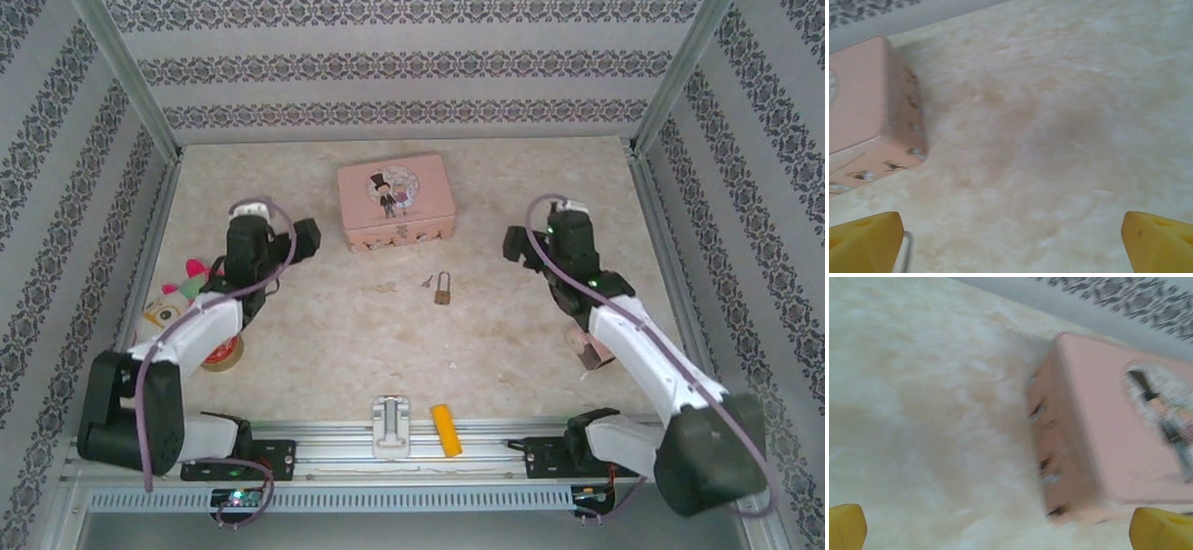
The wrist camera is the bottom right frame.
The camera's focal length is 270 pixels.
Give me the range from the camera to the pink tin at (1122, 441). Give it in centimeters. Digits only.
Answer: 22.5
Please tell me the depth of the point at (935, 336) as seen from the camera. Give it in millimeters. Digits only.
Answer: 326
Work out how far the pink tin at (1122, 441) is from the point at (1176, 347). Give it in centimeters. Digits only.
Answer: 40.4
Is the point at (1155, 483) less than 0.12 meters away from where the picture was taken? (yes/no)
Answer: no
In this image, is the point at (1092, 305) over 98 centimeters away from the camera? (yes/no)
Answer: no
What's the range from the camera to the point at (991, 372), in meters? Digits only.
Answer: 0.331
